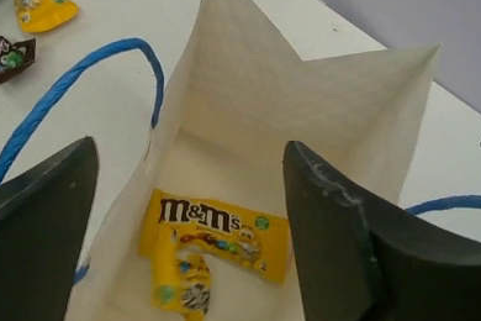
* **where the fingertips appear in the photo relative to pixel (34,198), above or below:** above
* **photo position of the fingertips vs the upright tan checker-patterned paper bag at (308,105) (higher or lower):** lower
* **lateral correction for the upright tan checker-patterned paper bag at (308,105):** right
